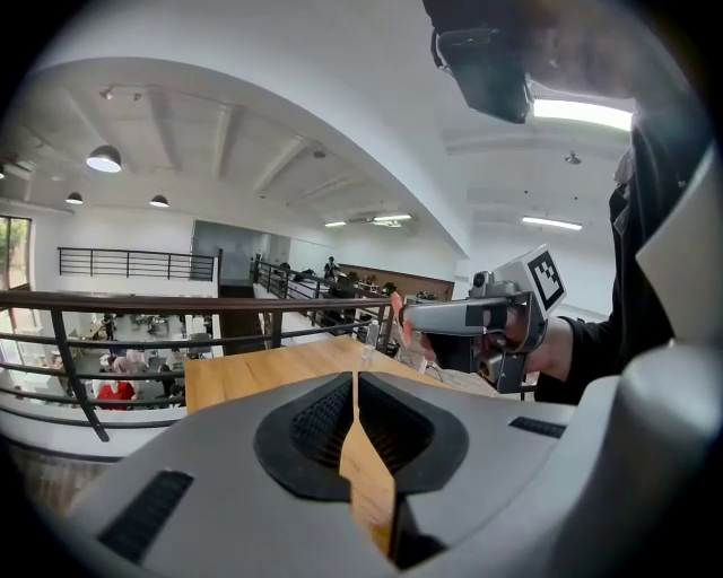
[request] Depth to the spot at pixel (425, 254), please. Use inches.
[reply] Around 181.9 in
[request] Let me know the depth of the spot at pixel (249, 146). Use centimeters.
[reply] Around 256.2 cm
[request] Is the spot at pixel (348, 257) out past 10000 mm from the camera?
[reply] No
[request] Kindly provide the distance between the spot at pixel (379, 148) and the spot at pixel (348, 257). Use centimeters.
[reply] Around 524.0 cm
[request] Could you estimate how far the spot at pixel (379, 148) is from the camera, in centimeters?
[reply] Around 103.3 cm
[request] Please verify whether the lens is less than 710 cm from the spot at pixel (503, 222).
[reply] Yes
